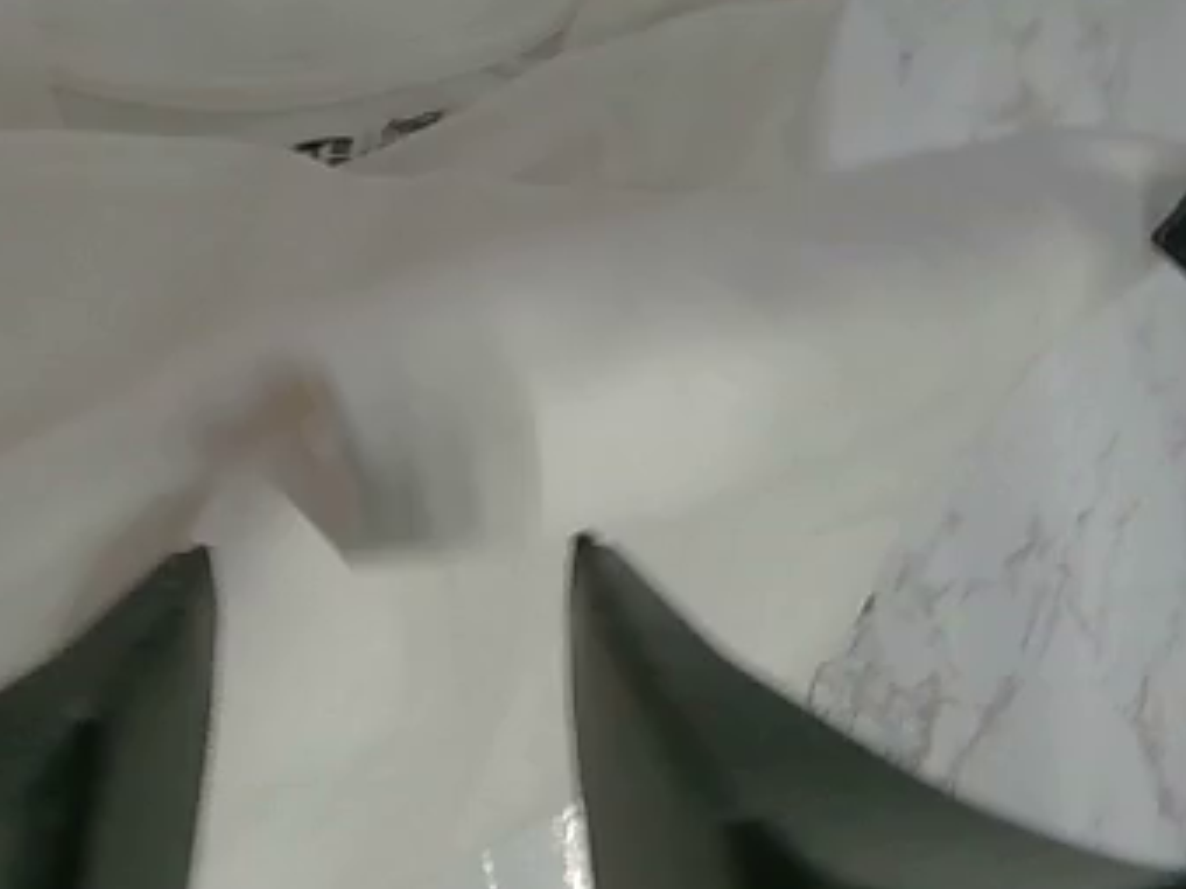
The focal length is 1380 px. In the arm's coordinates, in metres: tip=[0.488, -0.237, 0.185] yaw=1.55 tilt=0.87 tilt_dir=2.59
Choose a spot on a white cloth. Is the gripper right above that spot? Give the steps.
White cloth: pixel (82, 330)
Where the gripper would land: (14, 382)
Gap right in the image ≈ 0.015 m
Gap up in the image ≈ 0.010 m
Image right, in the arm's axes = (cos(yaw), sin(yaw)) = (cos(1.55), sin(1.55)) = (0.021, 1.000)
Image up, in the arm's axes = (-sin(yaw), cos(yaw)) = (-1.000, 0.021)
Move = gap right * image right + gap up * image up = 0.015 * (0.021, 1.000) + 0.010 * (-1.000, 0.021) = (-0.010, 0.015) m
Target = tip + move = (0.488, -0.237) + (-0.010, 0.015) = (0.478, -0.222) m
Distance to move = sqrt((-0.010)^2 + 0.015^2) = 0.018 m
Lined up (within 0.02 m)? 0.018 < 0.02, so yes
